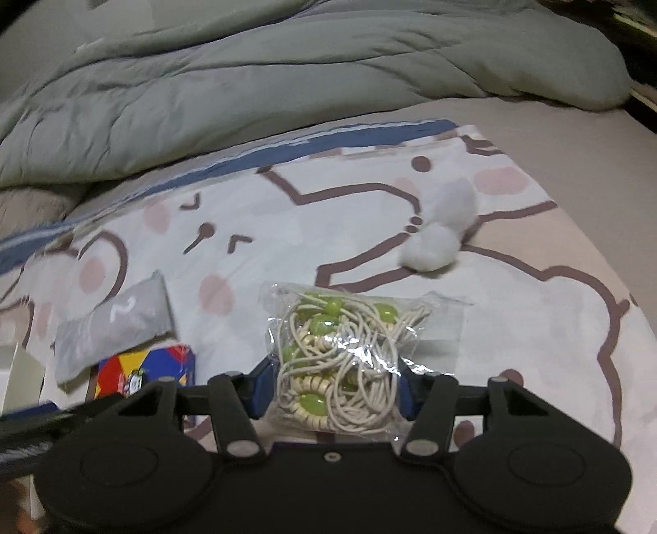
So how far away from us is the surface at [148, 127] in this picture? Roughly is fine.
=> About 388mm
Depth of the surface at [106, 225] from the viewer? Roughly is fine.
=> About 283mm
Could you figure out which of the surface at [230, 308] and the surface at [125, 63] is farther away?
=> The surface at [125, 63]
What depth would a depth sensor at the camera report for the surface at [277, 89]? Roughly is fine.
=> About 411mm
Quick check: how far is the surface at [230, 308] from the surface at [277, 89]? Roughly is fine.
=> About 378mm
